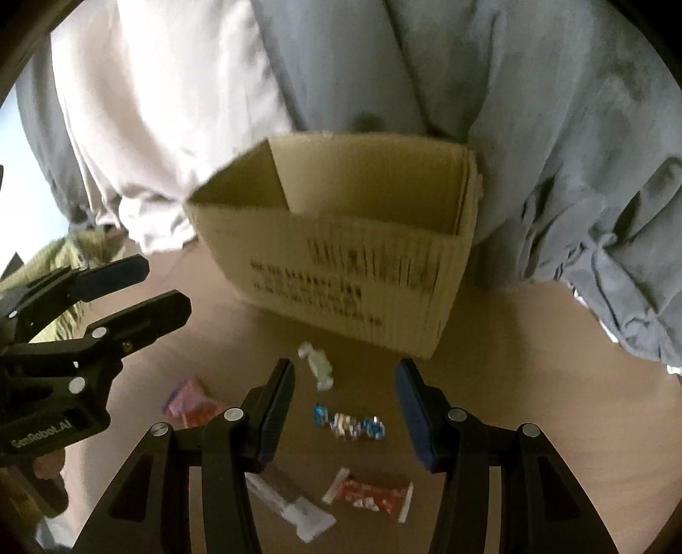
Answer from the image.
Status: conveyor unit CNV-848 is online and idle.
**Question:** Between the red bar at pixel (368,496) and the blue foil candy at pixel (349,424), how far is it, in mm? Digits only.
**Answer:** 67

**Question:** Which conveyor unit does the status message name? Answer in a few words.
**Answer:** CNV-848

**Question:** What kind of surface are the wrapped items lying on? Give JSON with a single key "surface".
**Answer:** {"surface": "smooth brown surface"}

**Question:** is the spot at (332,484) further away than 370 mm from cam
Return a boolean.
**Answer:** False

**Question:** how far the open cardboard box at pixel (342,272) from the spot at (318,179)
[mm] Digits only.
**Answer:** 170

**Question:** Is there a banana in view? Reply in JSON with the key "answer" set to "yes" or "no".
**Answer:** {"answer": "no"}

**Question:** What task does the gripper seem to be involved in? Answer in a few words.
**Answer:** Picking up wrapped candies

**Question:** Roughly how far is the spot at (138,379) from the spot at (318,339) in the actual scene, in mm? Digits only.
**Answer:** 248

